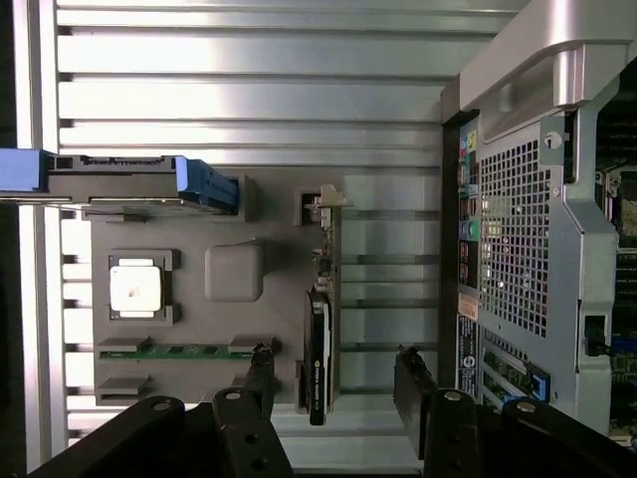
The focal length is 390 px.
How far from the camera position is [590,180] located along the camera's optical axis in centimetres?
19.7

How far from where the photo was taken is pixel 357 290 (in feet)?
1.158

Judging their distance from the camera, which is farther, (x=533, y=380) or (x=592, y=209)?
(x=533, y=380)

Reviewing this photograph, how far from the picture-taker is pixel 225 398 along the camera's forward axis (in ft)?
0.330

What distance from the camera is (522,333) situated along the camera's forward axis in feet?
0.773

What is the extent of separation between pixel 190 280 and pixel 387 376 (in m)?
0.197

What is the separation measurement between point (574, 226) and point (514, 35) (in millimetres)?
111

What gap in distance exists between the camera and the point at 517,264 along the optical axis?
9.56 inches

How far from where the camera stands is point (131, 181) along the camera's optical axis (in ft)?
0.625

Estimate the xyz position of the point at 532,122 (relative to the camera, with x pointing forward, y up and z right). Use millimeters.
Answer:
(223, 69, 123)

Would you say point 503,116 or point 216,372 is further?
point 216,372

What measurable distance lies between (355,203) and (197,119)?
0.159 meters

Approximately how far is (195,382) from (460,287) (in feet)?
0.803

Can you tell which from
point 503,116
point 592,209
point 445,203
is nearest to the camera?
point 592,209

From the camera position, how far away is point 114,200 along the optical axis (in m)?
0.192

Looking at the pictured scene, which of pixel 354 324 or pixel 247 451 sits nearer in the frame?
pixel 247 451

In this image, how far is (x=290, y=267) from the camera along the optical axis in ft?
1.134

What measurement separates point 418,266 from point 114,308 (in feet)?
0.866

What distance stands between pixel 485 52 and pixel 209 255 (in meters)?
0.214

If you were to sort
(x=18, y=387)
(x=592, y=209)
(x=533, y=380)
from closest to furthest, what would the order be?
(x=592, y=209), (x=533, y=380), (x=18, y=387)

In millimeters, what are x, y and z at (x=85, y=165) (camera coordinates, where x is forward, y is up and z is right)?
(191, 38, -114)

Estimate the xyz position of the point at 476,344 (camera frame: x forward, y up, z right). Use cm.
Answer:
(33.8, -8.7, 13.7)

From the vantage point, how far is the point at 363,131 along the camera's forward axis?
1.136 ft
